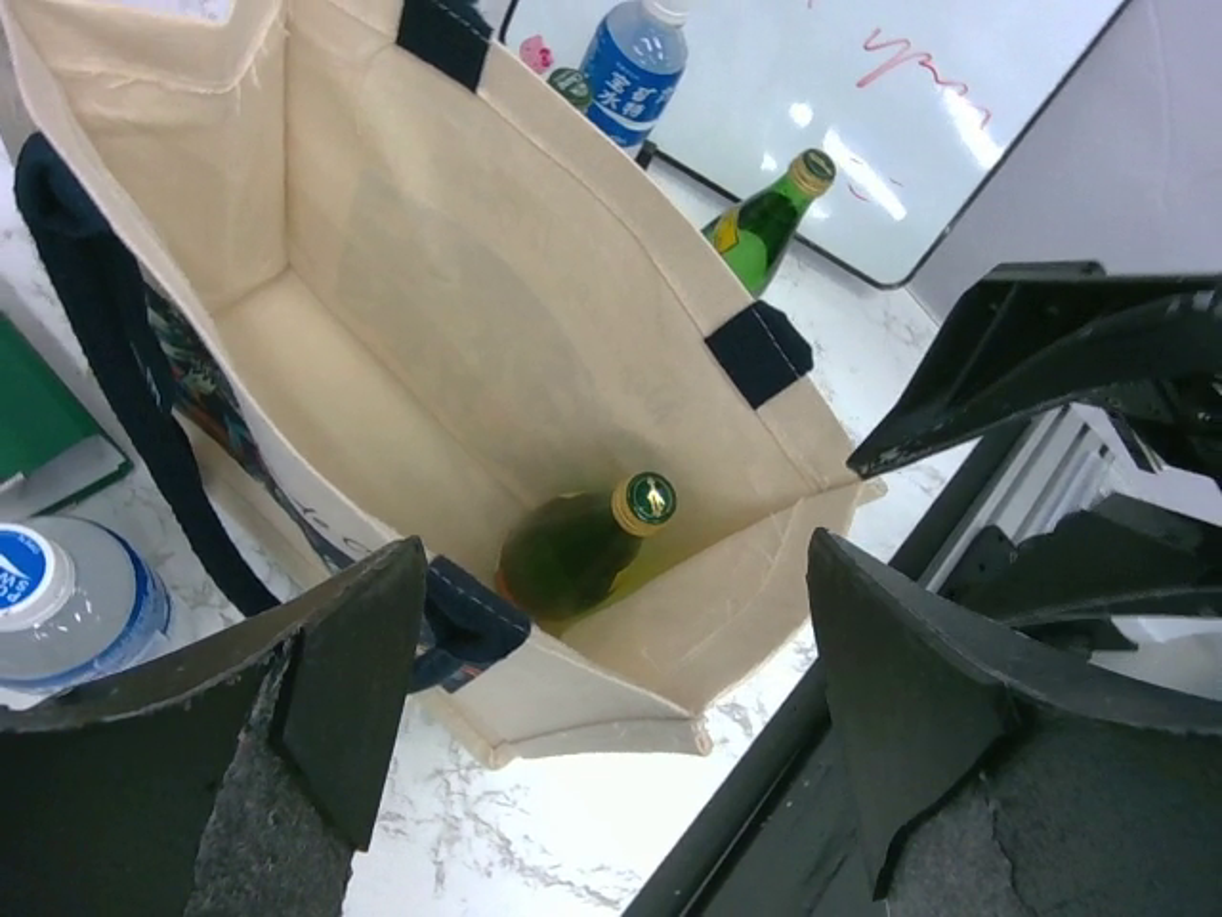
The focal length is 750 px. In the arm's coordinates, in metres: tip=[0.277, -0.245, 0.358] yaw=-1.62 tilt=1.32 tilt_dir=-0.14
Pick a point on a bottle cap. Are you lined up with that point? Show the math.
Bottle cap: at (35, 568)
Where the gripper would land if lowered straight down: (517, 633)
Offset right in the picture ≈ -0.141 m
Offset up in the picture ≈ 0.018 m
Picture right, in the arm's axes = (cos(yaw), sin(yaw)) = (cos(-1.62), sin(-1.62)) = (-0.049, -0.999)
Picture up, in the arm's axes = (-sin(yaw), cos(yaw)) = (0.999, -0.049)
Move = offset right × picture right + offset up × picture up = -0.141 × (-0.049, -0.999) + 0.018 × (0.999, -0.049) = (0.025, 0.140) m
Target = tip + move = (0.277, -0.245) + (0.025, 0.140) = (0.302, -0.105) m
Distance to move = √(0.025² + 0.140²) = 0.142 m
Lined up (within 0.02 m)? 0.142 ≥ 0.02, so no
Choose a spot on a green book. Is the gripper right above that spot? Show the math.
Green book: at (58, 457)
Where the gripper would land if lowered straight down: (517, 633)
Offset right in the picture ≈ -0.191 m
Offset up in the picture ≈ 0.103 m
Picture right, in the arm's axes = (cos(yaw), sin(yaw)) = (cos(-1.62), sin(-1.62)) = (-0.049, -0.999)
Picture up, in the arm's axes = (-sin(yaw), cos(yaw)) = (0.999, -0.049)
Move = offset right × picture right + offset up × picture up = -0.191 × (-0.049, -0.999) + 0.103 × (0.999, -0.049) = (0.112, 0.186) m
Target = tip + move = (0.277, -0.245) + (0.112, 0.186) = (0.389, -0.059) m
Distance to move = √(0.112² + 0.186²) = 0.217 m
Lined up (within 0.02 m)? 0.217 ≥ 0.02, so no
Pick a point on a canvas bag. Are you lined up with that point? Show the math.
Canvas bag: at (447, 319)
Where the gripper would land if lowered straight down: (517, 633)
Offset right in the picture ≈ -0.017 m
Offset up in the picture ≈ 0.209 m
Picture right, in the arm's axes = (cos(yaw), sin(yaw)) = (cos(-1.62), sin(-1.62)) = (-0.049, -0.999)
Picture up, in the arm's axes = (-sin(yaw), cos(yaw)) = (0.999, -0.049)
Move = offset right × picture right + offset up × picture up = -0.017 × (-0.049, -0.999) + 0.209 × (0.999, -0.049) = (0.210, 0.007) m
Target = tip + move = (0.277, -0.245) + (0.210, 0.007) = (0.487, -0.238) m
Distance to move = √(0.210² + 0.007²) = 0.210 m
Lined up (within 0.02 m)? 0.210 ≥ 0.02, so no
